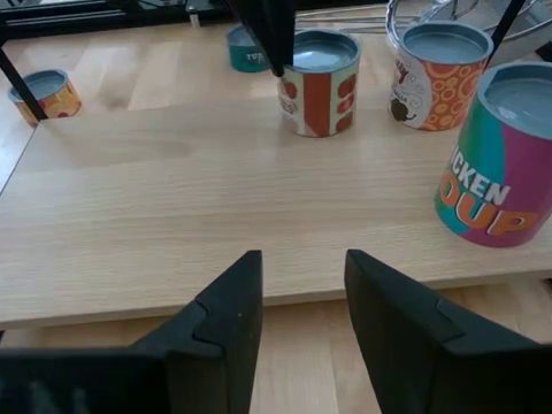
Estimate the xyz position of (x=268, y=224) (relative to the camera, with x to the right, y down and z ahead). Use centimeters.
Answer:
(-0.5, 1.2, 24.9)

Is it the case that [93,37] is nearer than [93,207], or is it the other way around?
[93,207]

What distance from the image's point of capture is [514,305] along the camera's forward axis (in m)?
0.246

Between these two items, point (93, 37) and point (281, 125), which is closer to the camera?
point (281, 125)

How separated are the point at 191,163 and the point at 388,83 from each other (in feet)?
0.823

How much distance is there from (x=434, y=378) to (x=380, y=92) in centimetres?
31.2

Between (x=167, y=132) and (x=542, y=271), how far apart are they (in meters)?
0.288

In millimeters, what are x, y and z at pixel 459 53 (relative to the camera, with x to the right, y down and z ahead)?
(137, -115, 278)

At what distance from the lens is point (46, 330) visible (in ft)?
0.843

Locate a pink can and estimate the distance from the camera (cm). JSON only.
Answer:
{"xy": [522, 150], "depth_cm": 17.4}

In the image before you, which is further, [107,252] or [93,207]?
[93,207]

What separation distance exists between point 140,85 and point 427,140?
34.0cm

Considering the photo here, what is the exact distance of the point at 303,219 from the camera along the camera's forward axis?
0.822 ft

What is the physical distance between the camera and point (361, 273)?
9.1 centimetres

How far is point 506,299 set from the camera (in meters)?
0.250

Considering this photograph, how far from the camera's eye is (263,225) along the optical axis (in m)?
0.249

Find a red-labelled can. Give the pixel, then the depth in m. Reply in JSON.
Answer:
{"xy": [321, 83], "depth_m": 0.262}

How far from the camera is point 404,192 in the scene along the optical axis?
0.854 ft

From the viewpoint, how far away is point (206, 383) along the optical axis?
45 mm
